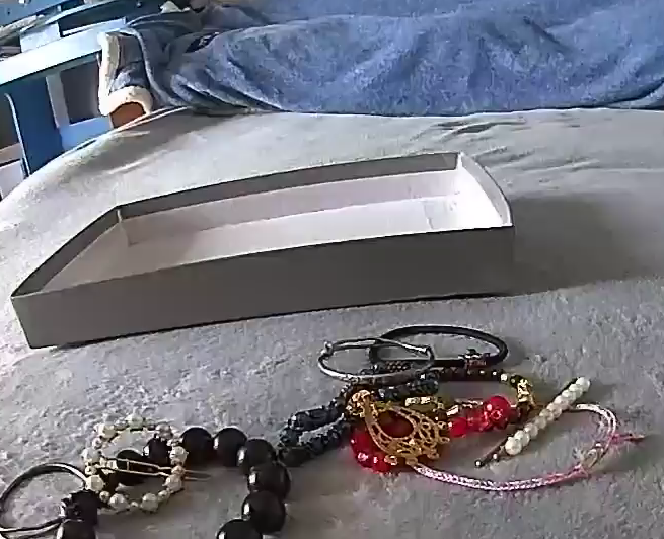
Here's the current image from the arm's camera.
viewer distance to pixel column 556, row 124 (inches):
31.7
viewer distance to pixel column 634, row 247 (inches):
14.6
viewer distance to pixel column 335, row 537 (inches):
7.1
